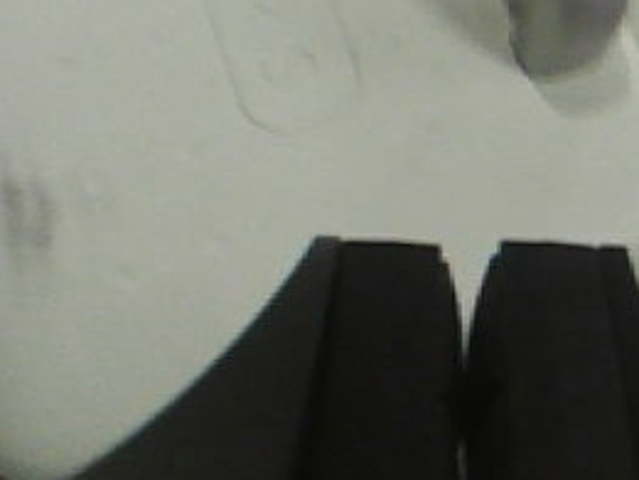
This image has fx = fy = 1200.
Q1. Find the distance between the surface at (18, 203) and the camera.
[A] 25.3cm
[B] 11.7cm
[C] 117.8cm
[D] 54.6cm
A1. [A] 25.3cm

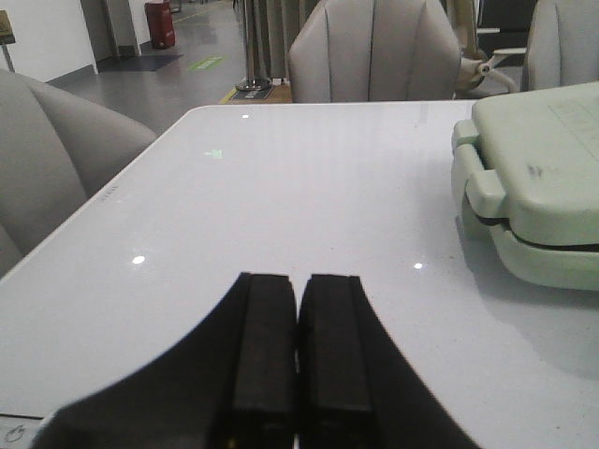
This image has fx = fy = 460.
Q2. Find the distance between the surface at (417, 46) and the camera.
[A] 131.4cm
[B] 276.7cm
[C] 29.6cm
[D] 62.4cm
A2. [A] 131.4cm

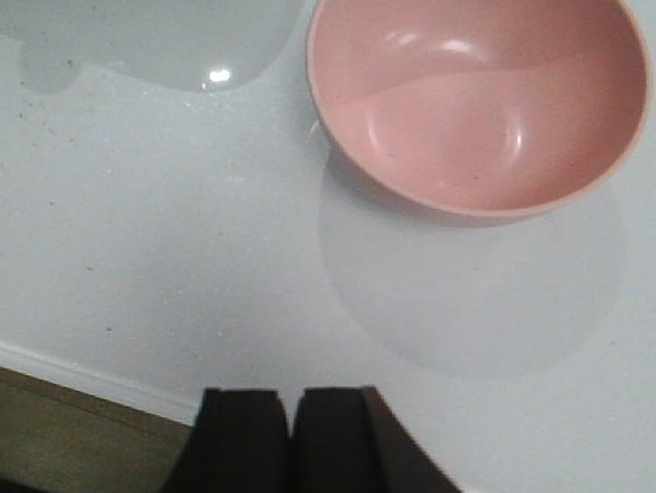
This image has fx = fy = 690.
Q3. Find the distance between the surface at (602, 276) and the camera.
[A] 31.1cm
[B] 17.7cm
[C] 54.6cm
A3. [A] 31.1cm

